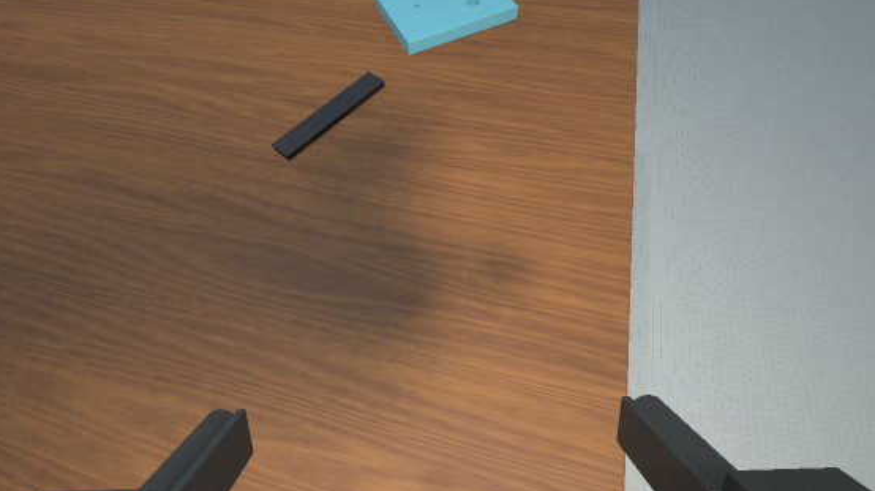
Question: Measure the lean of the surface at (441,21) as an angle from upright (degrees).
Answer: 89°

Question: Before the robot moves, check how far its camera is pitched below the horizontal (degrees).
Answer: 60°

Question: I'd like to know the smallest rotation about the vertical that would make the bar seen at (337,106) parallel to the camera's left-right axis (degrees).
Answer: 49°

